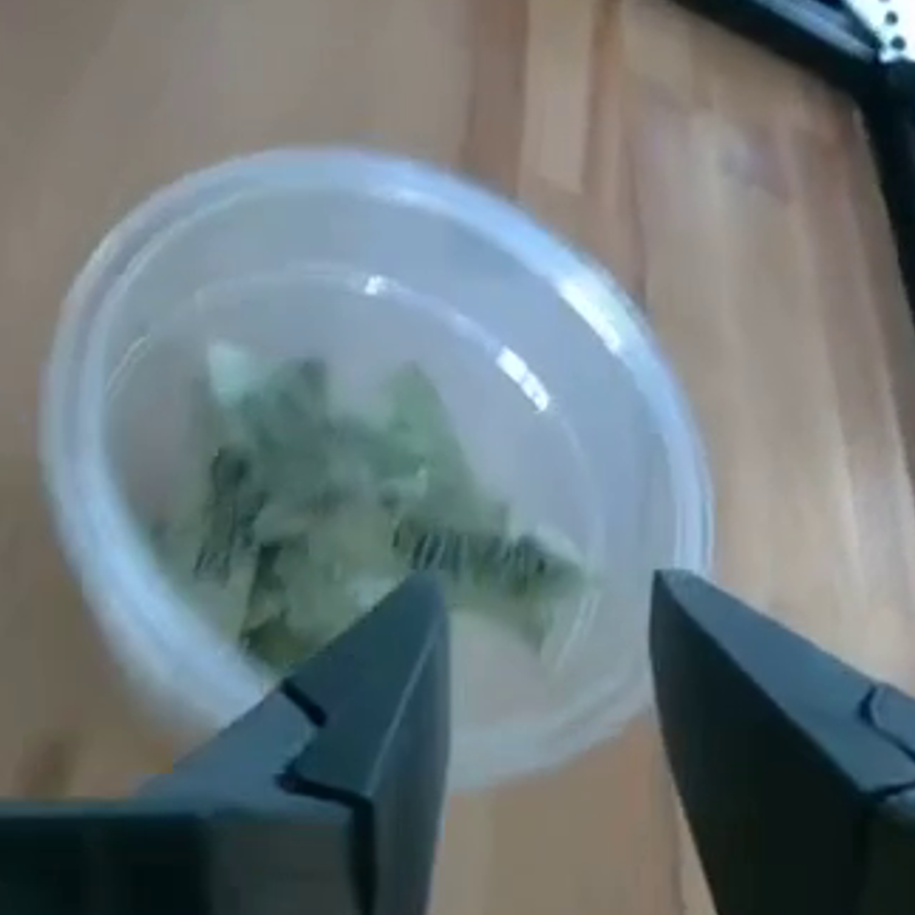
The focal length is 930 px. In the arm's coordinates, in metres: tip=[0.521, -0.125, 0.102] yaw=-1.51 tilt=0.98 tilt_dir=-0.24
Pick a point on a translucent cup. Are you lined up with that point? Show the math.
Translucent cup: pixel (335, 256)
Going straight down, the gripper lands at: (477, 688)
Offset right in the image ~ -0.026 m
Offset up in the image ~ 0.077 m
Image right, in the arm's axes = (cos(yaw), sin(yaw)) = (cos(-1.51), sin(-1.51)) = (0.061, -0.998)
Image up, in the arm's axes = (-sin(yaw), cos(yaw)) = (0.998, 0.061)
Move = offset right * image right + offset up * image up = -0.026 * (0.061, -0.998) + 0.077 * (0.998, 0.061) = (0.075, 0.031) m
New position = tip + move = (0.521, -0.125) + (0.075, 0.031) = (0.596, -0.094) m
Length of the move = sqrt(0.075**2 + 0.031**2) = 0.081 m
Lined up (within 0.02 m)? 0.081 >= 0.02, so no
